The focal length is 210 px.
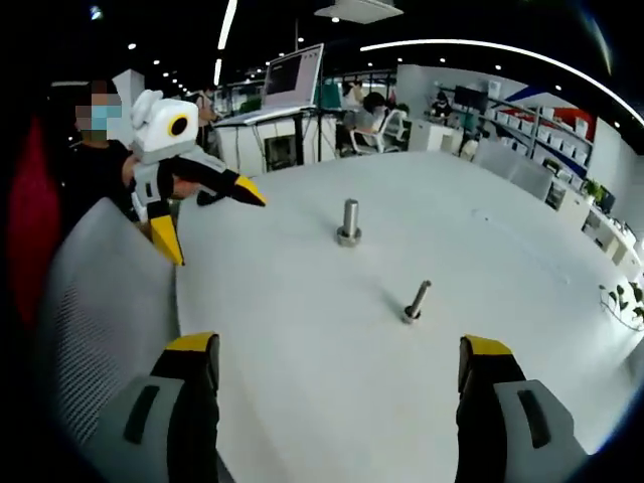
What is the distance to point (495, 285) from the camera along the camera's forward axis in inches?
9.61

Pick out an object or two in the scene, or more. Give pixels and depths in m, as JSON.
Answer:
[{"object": "small bolt", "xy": [415, 307], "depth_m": 0.200}, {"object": "large bolt", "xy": [349, 222], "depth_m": 0.294}]

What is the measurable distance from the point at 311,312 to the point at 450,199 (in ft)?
1.440

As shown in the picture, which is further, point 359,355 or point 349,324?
point 349,324

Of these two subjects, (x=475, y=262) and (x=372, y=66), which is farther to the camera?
(x=372, y=66)

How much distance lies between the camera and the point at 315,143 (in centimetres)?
207.3

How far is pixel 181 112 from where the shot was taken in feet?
0.505

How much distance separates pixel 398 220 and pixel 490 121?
12.093 feet

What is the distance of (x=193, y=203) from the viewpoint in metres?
0.437

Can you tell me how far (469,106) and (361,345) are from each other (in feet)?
12.483

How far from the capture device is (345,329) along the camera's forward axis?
0.207m

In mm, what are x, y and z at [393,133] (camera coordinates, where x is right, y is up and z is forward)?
(954, 1630, 2723)

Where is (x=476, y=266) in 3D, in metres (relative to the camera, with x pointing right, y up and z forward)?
(0.233, -0.034, 0.278)

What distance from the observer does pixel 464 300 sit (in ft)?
0.751

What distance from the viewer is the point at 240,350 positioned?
0.596 ft

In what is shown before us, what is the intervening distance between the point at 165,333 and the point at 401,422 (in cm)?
28.5

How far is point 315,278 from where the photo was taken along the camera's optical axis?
26.3 centimetres

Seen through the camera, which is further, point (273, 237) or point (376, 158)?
point (376, 158)
